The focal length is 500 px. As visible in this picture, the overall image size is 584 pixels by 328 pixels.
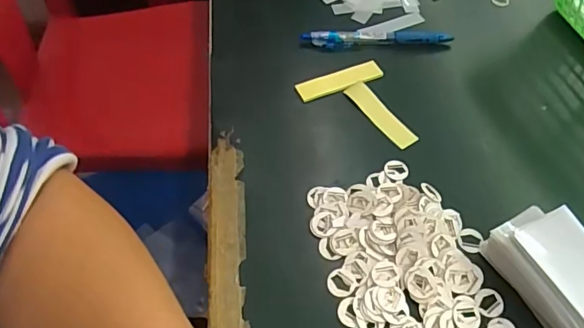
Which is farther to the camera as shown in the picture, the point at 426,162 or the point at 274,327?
the point at 426,162

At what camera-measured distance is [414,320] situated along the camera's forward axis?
30.3 cm

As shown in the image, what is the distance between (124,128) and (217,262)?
0.784 m

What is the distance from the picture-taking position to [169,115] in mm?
1042

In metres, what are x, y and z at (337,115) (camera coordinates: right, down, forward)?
(0.038, -0.040, 0.405)

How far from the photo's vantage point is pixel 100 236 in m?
0.288

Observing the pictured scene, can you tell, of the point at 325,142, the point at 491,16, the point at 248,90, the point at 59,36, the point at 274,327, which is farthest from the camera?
the point at 59,36

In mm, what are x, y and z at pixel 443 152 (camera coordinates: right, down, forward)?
(117, -9, 371)

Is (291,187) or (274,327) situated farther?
(291,187)

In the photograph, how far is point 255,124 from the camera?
0.396 metres

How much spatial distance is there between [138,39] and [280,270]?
31.81 inches

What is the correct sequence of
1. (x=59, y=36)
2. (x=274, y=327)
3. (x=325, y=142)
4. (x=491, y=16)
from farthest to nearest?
(x=59, y=36)
(x=491, y=16)
(x=325, y=142)
(x=274, y=327)

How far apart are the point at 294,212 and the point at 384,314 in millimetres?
93

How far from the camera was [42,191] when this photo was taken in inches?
11.61

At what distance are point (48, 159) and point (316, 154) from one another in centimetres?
17.6

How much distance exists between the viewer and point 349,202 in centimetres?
34.9

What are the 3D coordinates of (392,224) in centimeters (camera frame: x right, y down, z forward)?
(6.9, 4.1, 33.4)

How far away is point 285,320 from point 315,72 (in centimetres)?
21.9

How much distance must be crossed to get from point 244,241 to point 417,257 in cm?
11.6

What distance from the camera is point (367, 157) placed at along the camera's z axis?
37.2 centimetres

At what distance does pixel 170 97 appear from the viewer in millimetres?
1026

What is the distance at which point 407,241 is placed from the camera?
0.324 m

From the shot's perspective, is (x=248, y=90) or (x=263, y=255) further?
(x=248, y=90)
